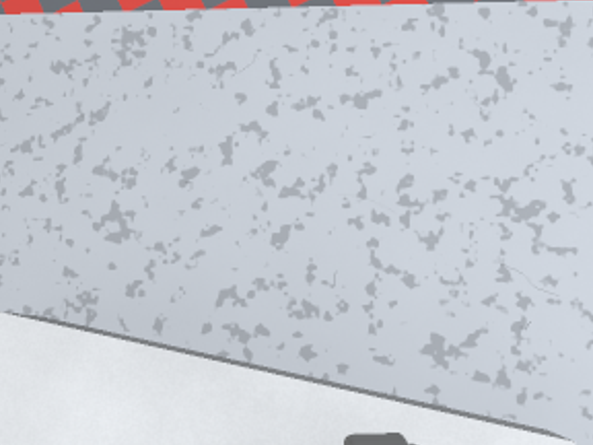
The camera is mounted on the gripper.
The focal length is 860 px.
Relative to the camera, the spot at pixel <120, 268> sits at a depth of twenty-four centimetres.
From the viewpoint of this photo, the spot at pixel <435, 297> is twenty-three centimetres away.
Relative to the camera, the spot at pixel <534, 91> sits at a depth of twenty-four centimetres.
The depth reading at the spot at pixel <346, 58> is twenty-four centimetres.
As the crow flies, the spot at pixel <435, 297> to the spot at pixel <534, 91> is six centimetres.
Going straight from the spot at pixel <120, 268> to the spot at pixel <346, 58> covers nine centimetres.
